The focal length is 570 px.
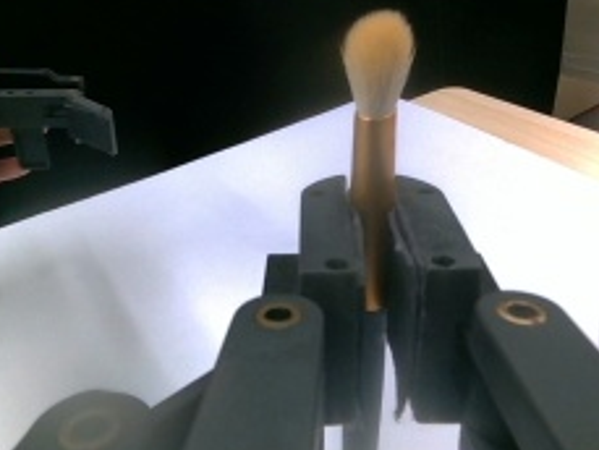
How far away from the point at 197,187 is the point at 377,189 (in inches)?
16.71

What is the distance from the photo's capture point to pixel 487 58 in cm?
142.7

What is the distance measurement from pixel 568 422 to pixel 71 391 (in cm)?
31.7

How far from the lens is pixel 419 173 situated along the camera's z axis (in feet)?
1.493

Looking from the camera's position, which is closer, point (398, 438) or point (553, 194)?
point (398, 438)

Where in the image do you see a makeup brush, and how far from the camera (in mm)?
(375, 100), 85 mm

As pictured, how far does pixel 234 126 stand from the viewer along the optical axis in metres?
1.338

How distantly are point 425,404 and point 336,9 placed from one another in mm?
1402

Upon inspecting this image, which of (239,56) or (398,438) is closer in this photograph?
(398,438)

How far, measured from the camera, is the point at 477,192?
0.415 meters

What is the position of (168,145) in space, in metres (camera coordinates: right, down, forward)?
(-0.291, -0.180, 1.272)

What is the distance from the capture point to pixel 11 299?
408 mm

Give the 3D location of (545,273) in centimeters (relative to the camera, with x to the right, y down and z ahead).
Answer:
(14.4, 2.8, 33.0)

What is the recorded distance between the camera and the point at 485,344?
6.7 cm

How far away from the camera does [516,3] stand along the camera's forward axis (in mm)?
1282

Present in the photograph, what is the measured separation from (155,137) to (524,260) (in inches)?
40.80

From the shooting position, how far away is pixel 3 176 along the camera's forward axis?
1.194 ft

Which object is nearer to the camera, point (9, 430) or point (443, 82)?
point (9, 430)
